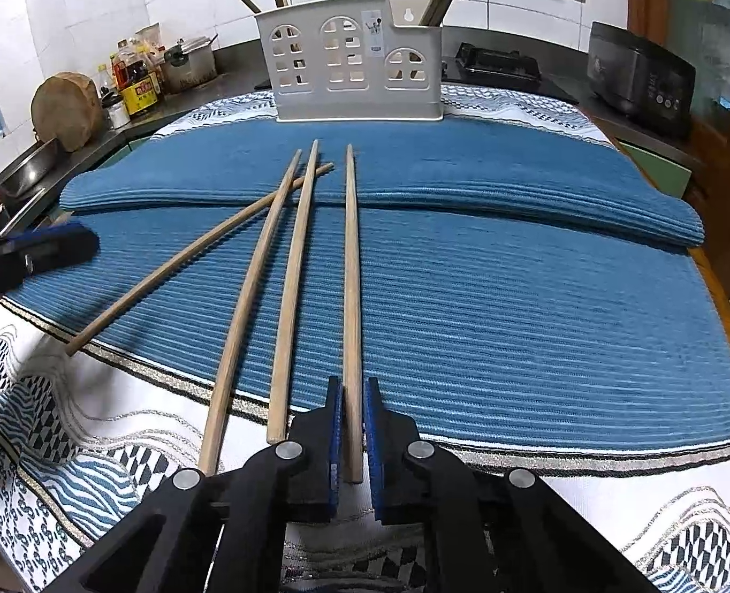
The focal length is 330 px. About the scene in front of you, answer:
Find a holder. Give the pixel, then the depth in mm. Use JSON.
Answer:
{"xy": [358, 66], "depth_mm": 274}

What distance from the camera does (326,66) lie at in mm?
280

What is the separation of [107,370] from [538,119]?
486mm

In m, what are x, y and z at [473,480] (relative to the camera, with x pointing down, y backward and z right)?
(0.043, -0.066, 0.026)

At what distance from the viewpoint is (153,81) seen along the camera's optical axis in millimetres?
750

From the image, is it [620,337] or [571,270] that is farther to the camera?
[571,270]

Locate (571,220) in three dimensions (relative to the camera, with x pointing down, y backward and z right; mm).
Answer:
(-53, -191, 142)

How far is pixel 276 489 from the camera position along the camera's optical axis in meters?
0.063

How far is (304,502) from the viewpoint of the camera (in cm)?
6.3

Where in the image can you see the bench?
(719, 283)

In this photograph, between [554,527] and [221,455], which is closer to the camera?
[554,527]

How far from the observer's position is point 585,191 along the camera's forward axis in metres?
0.187

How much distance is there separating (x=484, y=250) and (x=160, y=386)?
0.190m

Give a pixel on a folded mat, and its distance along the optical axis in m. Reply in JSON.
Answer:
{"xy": [510, 283], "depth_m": 0.164}

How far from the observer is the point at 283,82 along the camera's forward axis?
0.306 m

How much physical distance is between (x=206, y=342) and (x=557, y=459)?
169 mm

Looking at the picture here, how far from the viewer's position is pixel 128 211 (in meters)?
0.261

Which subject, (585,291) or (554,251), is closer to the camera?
(585,291)

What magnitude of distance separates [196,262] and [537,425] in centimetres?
21.1

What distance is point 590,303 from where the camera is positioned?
15.1 cm
